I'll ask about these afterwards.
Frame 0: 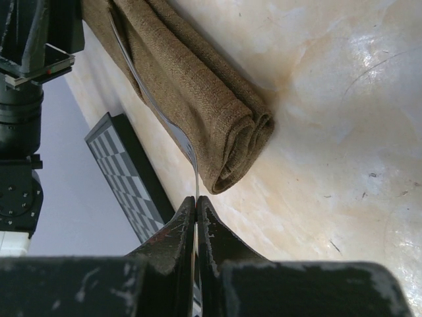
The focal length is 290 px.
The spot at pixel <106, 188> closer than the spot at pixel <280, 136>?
No.
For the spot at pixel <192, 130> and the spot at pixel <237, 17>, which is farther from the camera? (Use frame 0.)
spot at pixel <192, 130>
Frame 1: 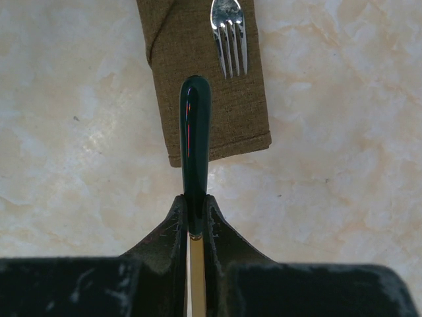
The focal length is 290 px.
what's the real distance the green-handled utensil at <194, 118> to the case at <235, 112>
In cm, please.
9.9
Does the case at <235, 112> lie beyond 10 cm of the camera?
Yes.
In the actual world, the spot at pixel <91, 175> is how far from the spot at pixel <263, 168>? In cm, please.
14.8
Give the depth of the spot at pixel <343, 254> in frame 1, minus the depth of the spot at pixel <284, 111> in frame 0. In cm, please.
15.7
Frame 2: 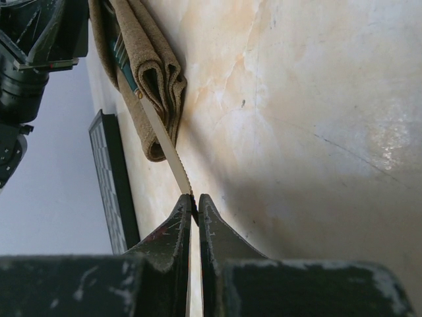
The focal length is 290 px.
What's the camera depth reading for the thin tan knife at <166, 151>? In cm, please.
17.0
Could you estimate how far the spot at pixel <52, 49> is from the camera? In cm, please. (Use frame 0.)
26.3
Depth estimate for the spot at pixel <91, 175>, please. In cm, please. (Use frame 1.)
23.6
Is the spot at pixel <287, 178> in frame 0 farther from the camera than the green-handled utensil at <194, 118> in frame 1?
Yes.
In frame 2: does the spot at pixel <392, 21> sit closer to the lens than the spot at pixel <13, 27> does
Yes.
